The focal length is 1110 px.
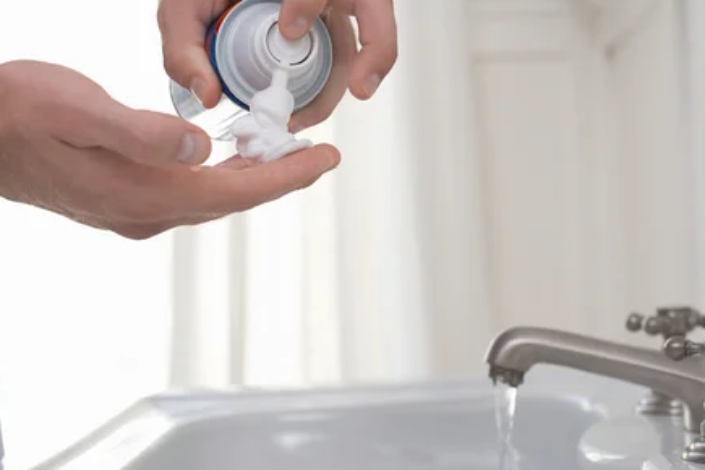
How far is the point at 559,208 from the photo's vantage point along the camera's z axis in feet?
5.37

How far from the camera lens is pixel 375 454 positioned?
83 cm

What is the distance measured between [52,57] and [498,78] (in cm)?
70

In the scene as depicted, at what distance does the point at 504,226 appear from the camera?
5.42 ft

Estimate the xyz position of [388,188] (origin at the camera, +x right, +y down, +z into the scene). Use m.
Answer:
(0.05, -0.07, 1.65)

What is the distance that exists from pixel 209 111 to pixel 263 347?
112 cm

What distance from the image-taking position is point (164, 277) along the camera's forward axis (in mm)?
1721

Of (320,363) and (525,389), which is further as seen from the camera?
(320,363)

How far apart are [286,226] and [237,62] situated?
115 centimetres

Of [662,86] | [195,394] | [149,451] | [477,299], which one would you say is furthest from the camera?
[477,299]

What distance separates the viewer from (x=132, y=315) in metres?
1.74

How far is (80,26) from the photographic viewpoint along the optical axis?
176cm

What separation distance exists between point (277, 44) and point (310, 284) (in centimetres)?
116

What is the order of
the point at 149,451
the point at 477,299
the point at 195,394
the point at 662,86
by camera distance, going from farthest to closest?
the point at 477,299 → the point at 662,86 → the point at 195,394 → the point at 149,451

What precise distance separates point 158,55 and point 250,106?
4.13ft

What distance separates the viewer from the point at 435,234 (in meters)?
1.64

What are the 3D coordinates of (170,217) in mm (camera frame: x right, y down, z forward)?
(-73, -7, 448)

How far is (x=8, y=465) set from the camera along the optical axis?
0.66m

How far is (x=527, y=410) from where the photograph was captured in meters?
0.84

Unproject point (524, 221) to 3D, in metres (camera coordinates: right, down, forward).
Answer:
(0.25, -0.02, 1.65)

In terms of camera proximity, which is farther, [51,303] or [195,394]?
[51,303]

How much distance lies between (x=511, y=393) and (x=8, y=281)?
1212mm
